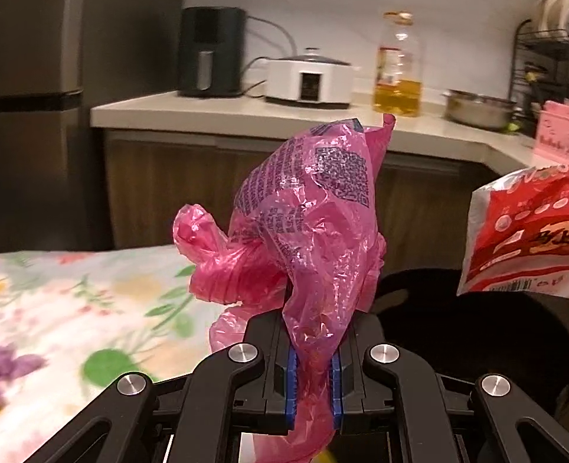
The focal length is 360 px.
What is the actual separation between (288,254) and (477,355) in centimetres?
37.9

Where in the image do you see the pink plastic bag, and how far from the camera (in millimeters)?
(301, 222), 92 millimeters

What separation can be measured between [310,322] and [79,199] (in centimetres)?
90.8

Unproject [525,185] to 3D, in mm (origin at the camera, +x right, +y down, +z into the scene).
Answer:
(99, -17, 124)

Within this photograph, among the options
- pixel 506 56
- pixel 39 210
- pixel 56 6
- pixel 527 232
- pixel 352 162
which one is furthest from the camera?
pixel 506 56

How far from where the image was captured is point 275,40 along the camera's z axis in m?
1.17

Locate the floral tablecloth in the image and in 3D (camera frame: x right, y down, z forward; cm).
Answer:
(41,293), at (-30.2, 8.4, 36.9)

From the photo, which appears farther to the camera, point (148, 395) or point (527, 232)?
point (527, 232)

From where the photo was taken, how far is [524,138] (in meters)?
0.96

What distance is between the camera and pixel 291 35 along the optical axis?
1.17 metres

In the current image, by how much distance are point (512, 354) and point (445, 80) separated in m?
1.15

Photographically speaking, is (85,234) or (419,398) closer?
(419,398)

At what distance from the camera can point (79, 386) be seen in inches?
10.33

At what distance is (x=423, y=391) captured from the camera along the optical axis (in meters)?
0.07

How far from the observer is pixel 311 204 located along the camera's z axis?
3.70 inches

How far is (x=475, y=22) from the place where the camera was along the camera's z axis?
1054 millimetres

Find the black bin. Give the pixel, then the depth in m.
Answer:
(496, 311), 0.347 m

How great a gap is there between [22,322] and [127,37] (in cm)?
87.4

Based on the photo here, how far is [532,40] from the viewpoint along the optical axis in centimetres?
94.8

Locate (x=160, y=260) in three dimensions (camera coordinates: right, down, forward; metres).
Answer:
(-0.180, 0.044, 0.504)
